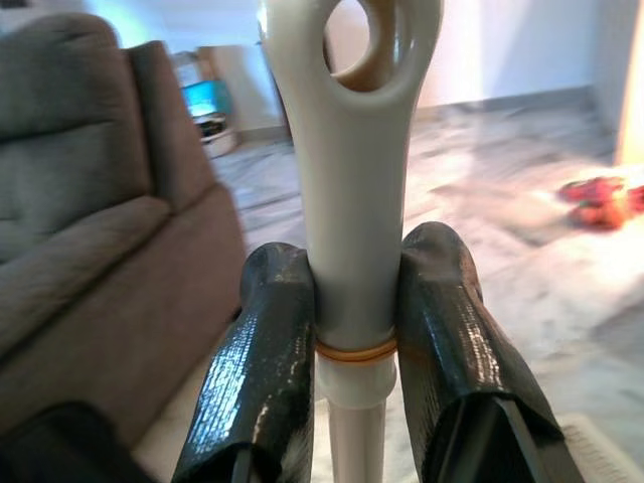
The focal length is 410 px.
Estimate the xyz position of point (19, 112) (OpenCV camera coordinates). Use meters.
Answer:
(-0.646, -0.267, 0.864)

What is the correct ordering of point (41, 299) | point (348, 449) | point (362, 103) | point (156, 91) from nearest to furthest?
1. point (362, 103)
2. point (348, 449)
3. point (41, 299)
4. point (156, 91)

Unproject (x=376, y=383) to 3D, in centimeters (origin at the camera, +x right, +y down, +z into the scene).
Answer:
(1.2, 3.6, 10.2)

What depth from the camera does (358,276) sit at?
84mm

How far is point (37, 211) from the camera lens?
3.040 feet

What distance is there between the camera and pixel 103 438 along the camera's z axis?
77.0 centimetres

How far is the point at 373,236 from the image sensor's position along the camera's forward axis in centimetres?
7.9

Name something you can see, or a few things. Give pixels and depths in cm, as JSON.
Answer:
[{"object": "broom", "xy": [352, 201], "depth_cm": 7.5}]

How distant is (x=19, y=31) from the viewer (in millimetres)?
818

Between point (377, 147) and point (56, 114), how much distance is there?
988 mm

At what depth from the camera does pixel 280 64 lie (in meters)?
0.064

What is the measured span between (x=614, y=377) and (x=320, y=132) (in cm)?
104.7

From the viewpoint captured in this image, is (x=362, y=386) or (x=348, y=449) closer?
(x=362, y=386)

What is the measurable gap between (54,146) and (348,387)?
99.7 cm

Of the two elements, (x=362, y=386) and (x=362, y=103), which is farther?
(x=362, y=386)

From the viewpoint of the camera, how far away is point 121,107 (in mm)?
868

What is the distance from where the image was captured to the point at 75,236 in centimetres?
81.9
